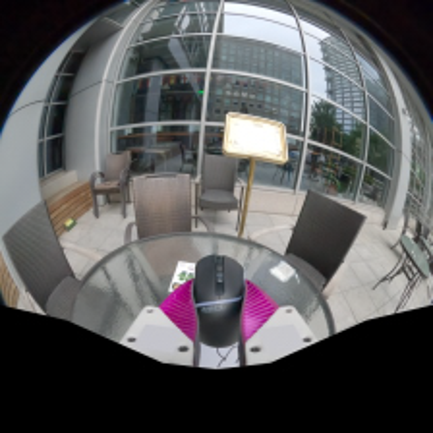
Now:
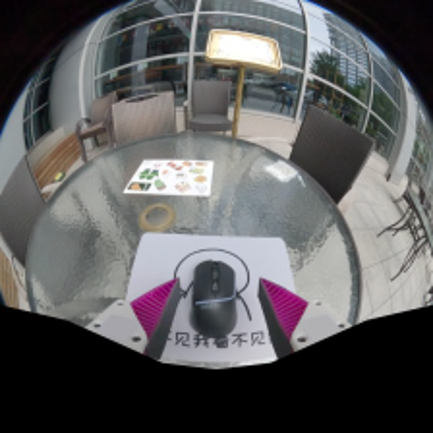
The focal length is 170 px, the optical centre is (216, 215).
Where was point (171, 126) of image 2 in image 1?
[186, 209]
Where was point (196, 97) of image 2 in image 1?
[206, 172]
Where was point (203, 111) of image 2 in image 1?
[212, 186]
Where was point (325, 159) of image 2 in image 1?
[321, 240]
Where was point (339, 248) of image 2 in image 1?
[319, 324]
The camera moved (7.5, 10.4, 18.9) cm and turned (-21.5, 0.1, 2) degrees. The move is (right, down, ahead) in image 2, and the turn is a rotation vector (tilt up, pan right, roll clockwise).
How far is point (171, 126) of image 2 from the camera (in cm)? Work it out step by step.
In image 1: (186, 209)
Lens distortion: too large to triangulate
Estimated depth ≈ 112.5 cm
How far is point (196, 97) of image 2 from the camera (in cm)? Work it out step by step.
In image 1: (206, 172)
Lens distortion: too large to triangulate
Estimated depth ≈ 186.4 cm
